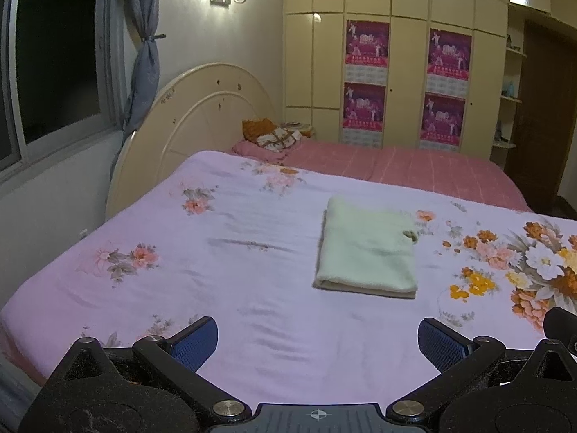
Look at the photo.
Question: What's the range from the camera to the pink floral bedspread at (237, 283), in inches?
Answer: Roughly 21.4 inches

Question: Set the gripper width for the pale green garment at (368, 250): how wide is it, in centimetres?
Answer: Roughly 18.9 centimetres

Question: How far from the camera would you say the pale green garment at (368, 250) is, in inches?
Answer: Roughly 23.5 inches

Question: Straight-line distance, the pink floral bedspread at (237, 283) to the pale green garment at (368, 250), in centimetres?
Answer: Roughly 25.7 centimetres

